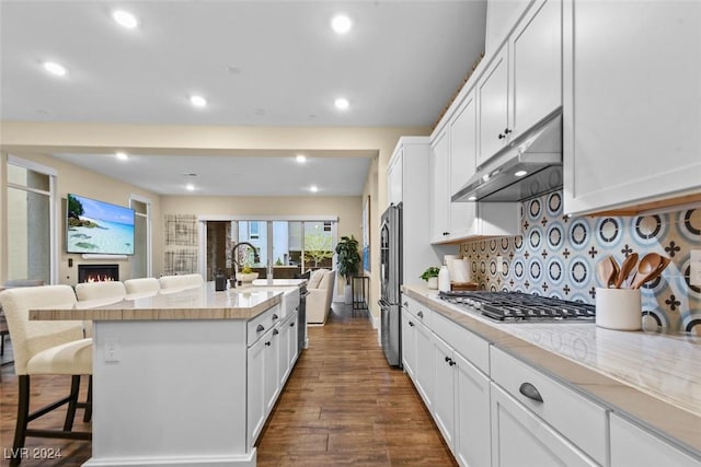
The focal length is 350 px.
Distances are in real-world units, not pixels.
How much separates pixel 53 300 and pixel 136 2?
1.93 meters

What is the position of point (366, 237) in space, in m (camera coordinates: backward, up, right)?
(-7.50, -0.09, 0.34)

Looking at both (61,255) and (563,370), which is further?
(61,255)

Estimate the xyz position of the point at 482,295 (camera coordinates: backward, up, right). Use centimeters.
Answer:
(-217, -38, 81)

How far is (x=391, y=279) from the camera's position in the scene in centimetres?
353

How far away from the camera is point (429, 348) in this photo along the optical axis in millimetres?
2268

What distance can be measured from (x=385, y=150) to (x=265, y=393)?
3159mm

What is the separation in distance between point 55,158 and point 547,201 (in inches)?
273

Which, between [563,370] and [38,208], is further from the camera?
[38,208]

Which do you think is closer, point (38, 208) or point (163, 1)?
point (163, 1)

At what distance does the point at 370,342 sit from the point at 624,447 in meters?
3.88

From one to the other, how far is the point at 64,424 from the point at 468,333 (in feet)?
8.51

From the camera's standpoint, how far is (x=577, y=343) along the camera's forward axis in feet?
3.33

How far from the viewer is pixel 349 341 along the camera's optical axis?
4.52 m

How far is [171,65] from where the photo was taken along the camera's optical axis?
9.85ft

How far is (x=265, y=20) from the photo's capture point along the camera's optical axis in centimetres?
244

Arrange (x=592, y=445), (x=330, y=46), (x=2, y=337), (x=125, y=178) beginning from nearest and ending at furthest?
(x=592, y=445) → (x=330, y=46) → (x=2, y=337) → (x=125, y=178)

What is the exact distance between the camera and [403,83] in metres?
3.32

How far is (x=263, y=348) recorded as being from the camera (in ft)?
6.86

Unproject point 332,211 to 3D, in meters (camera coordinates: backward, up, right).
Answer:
(-9.06, 0.56, -0.46)

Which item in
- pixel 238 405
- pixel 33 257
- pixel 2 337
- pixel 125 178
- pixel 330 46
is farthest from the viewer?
pixel 125 178

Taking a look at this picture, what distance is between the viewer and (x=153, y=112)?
3.95 meters

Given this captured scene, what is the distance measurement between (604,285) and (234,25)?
8.85 ft
